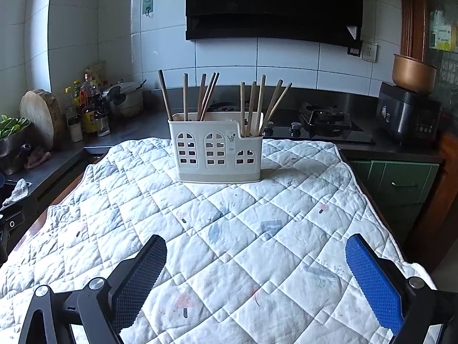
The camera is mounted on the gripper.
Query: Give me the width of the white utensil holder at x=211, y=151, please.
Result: about 19.1 cm
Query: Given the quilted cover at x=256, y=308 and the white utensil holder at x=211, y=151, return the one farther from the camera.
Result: the white utensil holder
